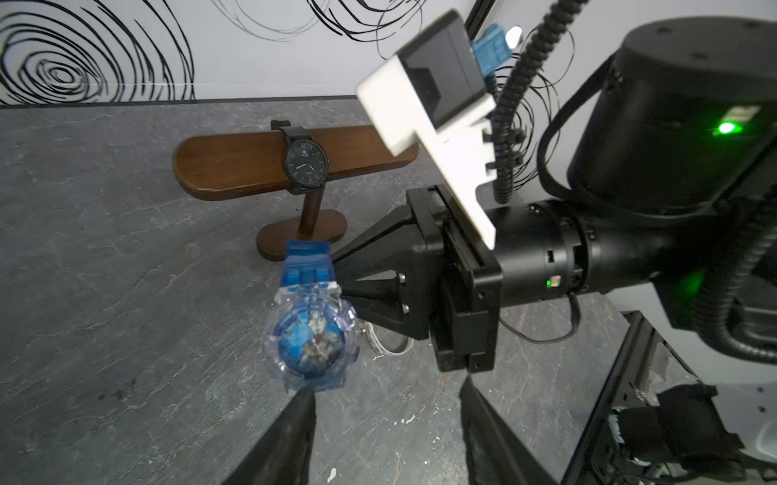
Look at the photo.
Q: Is the black watch at (306, 166) at a larger or smaller distance from the camera than the blue watch at (311, 336)? Say farther or closer. Return JSON.
A: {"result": "farther"}
Q: To get to the blue watch at (311, 336), what vertical direction in the photo does the stand at (235, 168) need to move in? Return JSON.
A: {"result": "down"}
Q: To move toward the black watch at (306, 166), should the gripper go up or down in the image? Return JSON.
A: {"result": "up"}
Q: Gripper fixed: must the black watch at (306, 166) move left to align with it? Return JSON.
A: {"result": false}
Q: Should the robot shift its gripper right or left to make more space between the gripper and the blue watch at (311, 336)? Return JSON.
A: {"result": "right"}
Q: Depth check: is the blue watch at (311, 336) closer to or farther from the camera than the stand at (235, 168) is? Answer closer or farther. Return JSON.
A: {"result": "closer"}
Q: what side of the gripper is the stand at (235, 168) on, horizontally speaking, in this image? Return JSON.
A: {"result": "left"}
